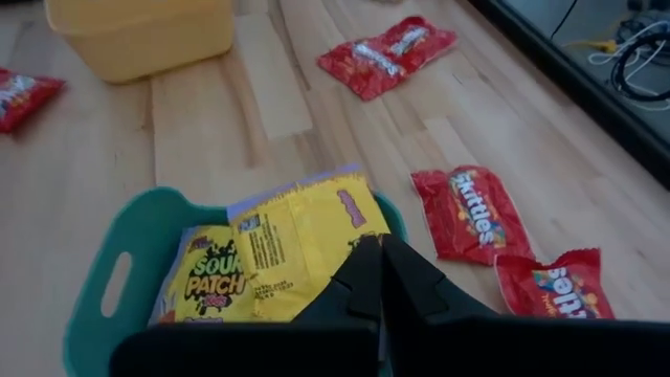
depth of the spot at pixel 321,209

approximately 0.183 m

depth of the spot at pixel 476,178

approximately 0.257 m

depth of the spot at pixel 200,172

approximately 0.270 m

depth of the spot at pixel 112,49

approximately 0.292 m

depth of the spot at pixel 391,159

approximately 0.282 m

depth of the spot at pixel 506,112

approximately 0.317 m

